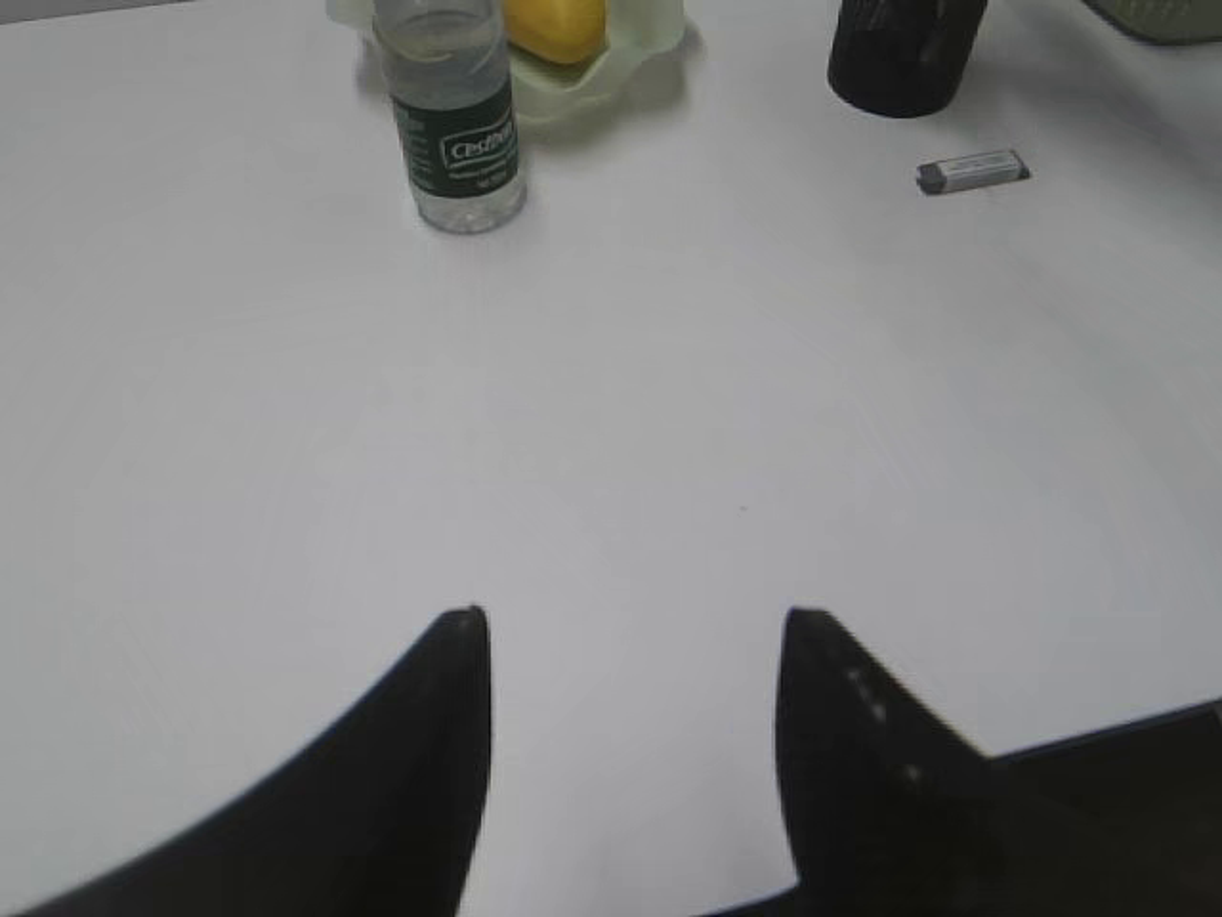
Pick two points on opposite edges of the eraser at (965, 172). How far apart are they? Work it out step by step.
Actual size ≈ 6.0 cm
Opposite edges: (917, 181), (1024, 163)
Size in the image = sqrt((1024 - 917)^2 + (181 - 163)^2) = 109 px
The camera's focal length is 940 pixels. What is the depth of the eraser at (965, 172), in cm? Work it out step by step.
Distance = focal length * actual size / size in the image = 940 * 6.0 / 109 = 51.7 cm
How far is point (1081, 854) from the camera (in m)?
0.07
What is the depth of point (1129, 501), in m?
0.40
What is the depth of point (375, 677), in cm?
35.1
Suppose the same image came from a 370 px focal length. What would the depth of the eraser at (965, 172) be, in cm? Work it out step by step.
Distance = focal length * actual size / size in the image = 370 * 6.0 / 109 = 20.4 cm
